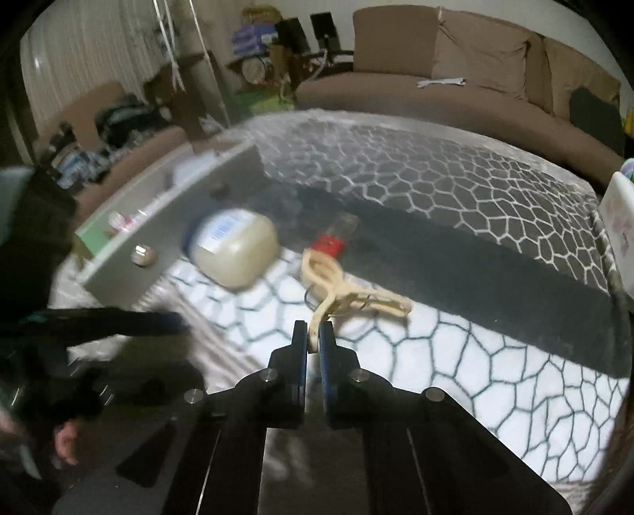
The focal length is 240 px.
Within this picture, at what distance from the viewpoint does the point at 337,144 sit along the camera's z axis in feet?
1.196

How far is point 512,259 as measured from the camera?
0.540 feet

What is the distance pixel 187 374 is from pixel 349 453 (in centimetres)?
12.4

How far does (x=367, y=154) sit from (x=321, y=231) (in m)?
0.173

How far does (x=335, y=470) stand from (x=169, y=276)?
0.231 metres

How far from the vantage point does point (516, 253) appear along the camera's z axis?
0.550 ft

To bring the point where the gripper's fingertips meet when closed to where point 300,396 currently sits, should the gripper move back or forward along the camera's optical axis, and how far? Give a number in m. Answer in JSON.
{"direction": "back", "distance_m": 0.057}

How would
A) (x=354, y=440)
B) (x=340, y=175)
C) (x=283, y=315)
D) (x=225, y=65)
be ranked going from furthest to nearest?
(x=225, y=65)
(x=340, y=175)
(x=283, y=315)
(x=354, y=440)

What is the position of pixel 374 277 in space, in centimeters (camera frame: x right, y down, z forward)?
(4.8, 1.1, 18.3)

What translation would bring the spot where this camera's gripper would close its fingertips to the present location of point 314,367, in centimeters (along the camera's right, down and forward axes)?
(0.1, 3.0, 1.7)

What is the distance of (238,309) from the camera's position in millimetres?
186

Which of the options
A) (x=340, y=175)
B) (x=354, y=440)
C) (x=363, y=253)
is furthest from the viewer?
(x=340, y=175)

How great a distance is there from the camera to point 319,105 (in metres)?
0.972

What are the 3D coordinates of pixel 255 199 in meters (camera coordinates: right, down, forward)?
(-0.070, -0.078, 0.289)

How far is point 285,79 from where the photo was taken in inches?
42.75

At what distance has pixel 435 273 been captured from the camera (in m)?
0.174

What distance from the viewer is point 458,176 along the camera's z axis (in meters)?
0.256

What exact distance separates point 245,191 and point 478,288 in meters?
0.268

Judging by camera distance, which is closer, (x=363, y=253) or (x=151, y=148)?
(x=363, y=253)

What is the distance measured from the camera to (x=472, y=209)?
0.214 metres

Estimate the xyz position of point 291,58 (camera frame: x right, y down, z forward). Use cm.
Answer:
(-10.3, -104.7, 92.5)

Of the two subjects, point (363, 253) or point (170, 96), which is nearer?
point (363, 253)

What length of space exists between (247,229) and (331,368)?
133mm

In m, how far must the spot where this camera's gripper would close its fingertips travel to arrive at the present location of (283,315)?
0.051

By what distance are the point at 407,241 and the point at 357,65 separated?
5.198 ft

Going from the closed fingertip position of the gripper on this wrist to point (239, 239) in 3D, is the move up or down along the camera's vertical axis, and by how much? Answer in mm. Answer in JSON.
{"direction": "up", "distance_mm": 55}

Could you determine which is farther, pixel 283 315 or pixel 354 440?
pixel 283 315
